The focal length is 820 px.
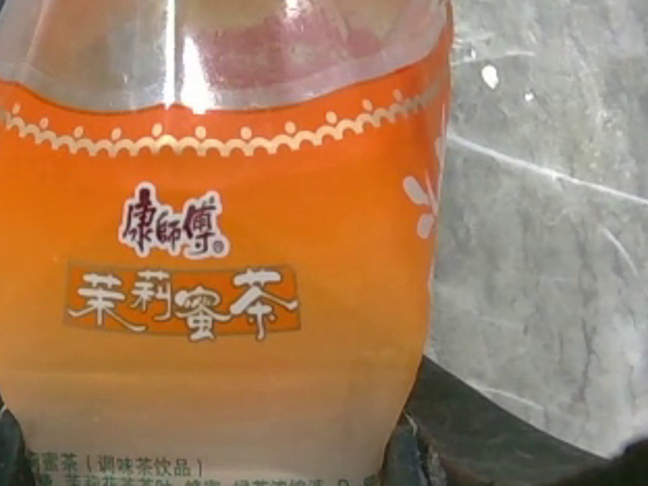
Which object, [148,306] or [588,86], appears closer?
[148,306]

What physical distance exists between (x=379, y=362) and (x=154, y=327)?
0.073 feet

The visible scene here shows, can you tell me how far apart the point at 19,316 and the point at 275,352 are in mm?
27

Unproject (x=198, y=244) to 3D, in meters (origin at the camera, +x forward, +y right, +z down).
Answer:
(0.078, -0.012, 0.000)

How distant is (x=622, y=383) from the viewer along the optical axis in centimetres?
27.2

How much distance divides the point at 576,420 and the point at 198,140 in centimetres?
22.7

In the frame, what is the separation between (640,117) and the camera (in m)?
0.281

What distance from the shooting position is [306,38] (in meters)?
0.081

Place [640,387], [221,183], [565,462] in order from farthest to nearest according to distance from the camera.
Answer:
1. [640,387]
2. [221,183]
3. [565,462]

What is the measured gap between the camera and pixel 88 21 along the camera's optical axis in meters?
0.082

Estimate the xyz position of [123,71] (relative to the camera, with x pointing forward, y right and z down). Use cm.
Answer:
(7.9, -2.0, -1.7)

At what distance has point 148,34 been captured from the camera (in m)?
0.081

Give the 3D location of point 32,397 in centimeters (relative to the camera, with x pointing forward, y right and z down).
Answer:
(8.3, -3.0, 1.6)

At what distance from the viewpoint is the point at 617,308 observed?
0.275 m

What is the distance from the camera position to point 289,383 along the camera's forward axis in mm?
80

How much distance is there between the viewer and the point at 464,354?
280 mm

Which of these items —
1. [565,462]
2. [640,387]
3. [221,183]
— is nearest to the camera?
[565,462]

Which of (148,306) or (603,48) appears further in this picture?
(603,48)

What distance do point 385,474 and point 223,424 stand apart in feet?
0.071

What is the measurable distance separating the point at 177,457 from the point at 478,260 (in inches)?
8.33

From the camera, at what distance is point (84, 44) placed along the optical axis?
0.081 metres
